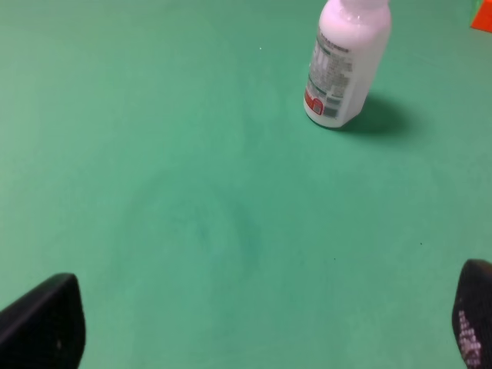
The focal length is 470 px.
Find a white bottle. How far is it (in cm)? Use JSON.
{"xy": [354, 30], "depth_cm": 35.5}
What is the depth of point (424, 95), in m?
0.482
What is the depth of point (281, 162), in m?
0.429
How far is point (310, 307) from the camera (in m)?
0.358
